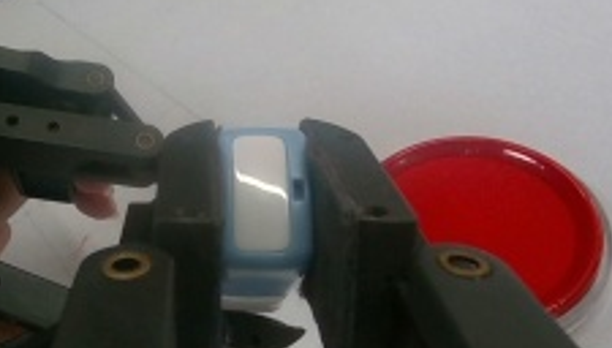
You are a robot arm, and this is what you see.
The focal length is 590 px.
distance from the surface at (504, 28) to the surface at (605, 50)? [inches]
1.6in
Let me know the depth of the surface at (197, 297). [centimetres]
7.6cm
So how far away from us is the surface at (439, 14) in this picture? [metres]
0.302m
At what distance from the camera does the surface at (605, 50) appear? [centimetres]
26.4cm
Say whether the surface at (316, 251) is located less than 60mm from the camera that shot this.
No
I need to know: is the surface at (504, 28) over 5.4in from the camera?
Yes
